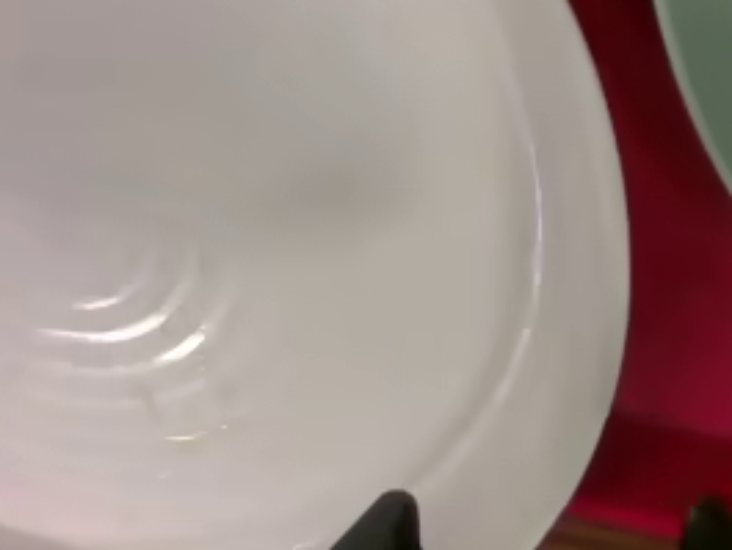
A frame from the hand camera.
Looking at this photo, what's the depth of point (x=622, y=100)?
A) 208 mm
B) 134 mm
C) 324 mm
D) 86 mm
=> B
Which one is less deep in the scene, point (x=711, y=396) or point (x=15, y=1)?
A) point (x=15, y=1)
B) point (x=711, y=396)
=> A
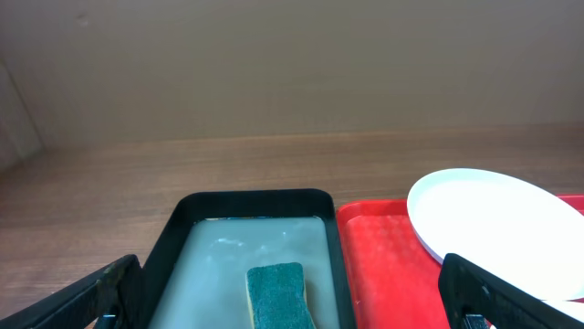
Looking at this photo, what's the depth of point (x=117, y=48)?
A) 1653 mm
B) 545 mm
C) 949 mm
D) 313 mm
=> B
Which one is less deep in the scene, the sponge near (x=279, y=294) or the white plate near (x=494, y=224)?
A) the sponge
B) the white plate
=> A
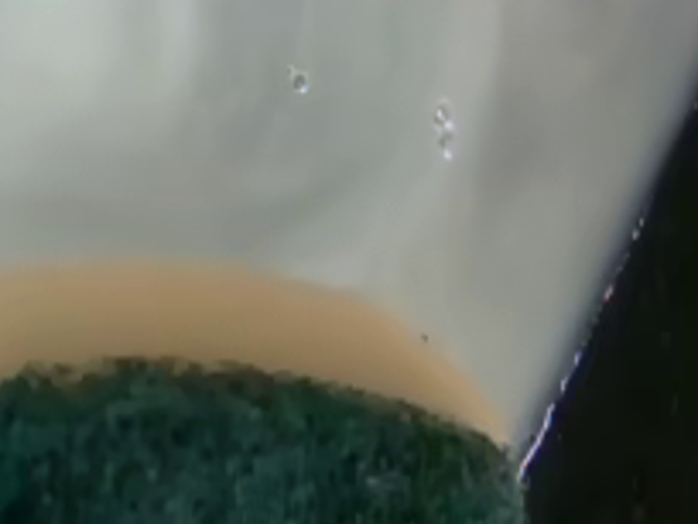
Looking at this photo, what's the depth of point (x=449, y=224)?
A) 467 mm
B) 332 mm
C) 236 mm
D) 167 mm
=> D
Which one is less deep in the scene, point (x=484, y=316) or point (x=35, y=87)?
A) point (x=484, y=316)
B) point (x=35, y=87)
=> B
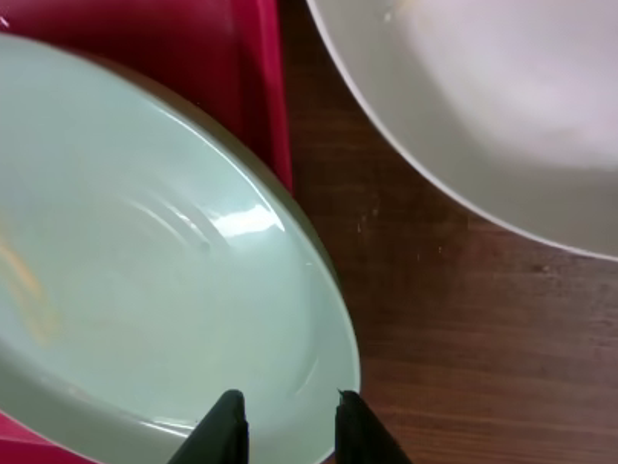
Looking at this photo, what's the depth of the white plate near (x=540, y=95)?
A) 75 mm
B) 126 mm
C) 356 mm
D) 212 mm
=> B
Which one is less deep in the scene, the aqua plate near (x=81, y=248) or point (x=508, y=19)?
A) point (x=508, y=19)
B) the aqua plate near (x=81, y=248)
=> A
